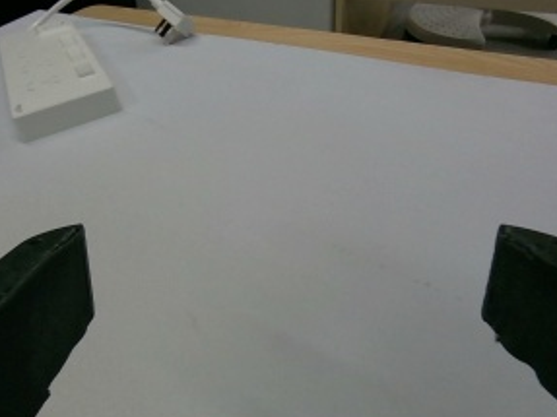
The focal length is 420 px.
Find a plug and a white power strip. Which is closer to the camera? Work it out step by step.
Plug: pixel (175, 28), depth ≈ 45.8 cm
White power strip: pixel (59, 82), depth ≈ 37.2 cm
Compare the depths: 37.2 < 45.8
Closer: white power strip
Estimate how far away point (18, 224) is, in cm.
27.7
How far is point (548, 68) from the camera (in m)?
0.391
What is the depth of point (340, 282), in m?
0.217
